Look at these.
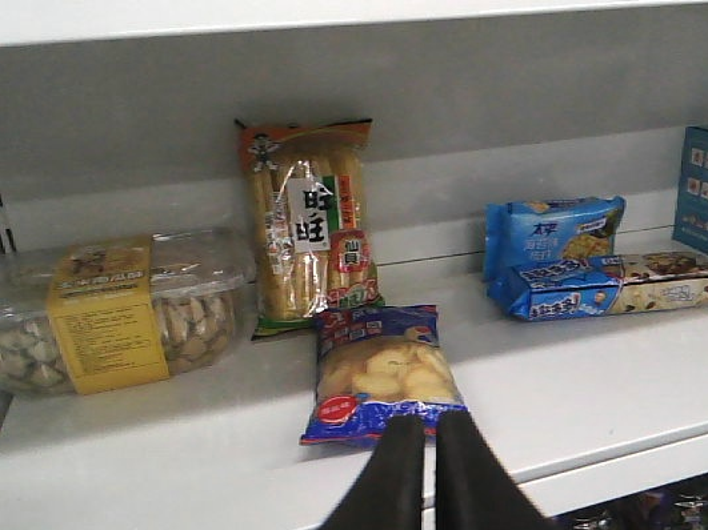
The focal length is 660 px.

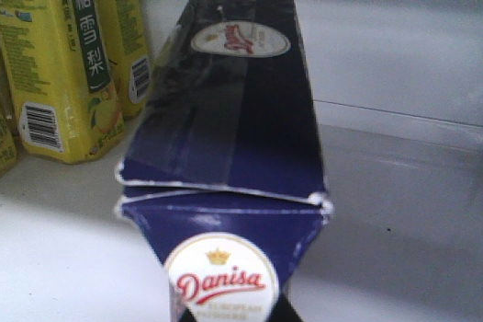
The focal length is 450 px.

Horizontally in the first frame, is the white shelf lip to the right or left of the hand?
left

